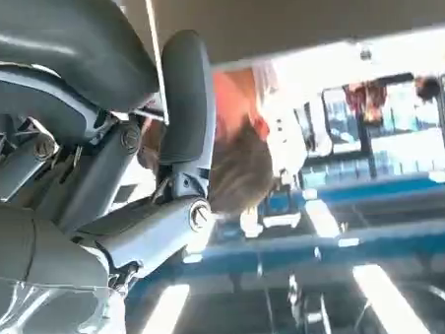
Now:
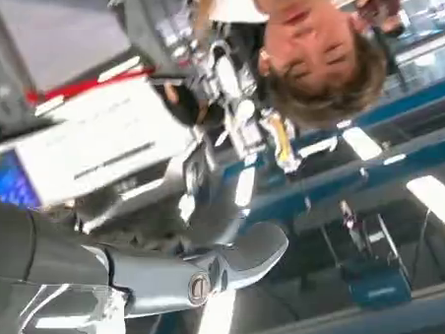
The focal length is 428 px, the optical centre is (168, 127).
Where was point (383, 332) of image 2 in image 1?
out of view
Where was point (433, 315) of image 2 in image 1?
out of view
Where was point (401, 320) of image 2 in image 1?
out of view
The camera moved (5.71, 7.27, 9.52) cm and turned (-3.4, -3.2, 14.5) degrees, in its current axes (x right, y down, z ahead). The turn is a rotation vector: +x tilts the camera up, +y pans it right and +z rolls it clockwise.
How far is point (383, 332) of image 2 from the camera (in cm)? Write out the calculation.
Same point in image 1: out of view, so can't triangulate
Depth ≈ 213.4 cm
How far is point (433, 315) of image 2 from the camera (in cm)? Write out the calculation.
Same point in image 1: out of view, so can't triangulate
Depth ≈ 205.3 cm
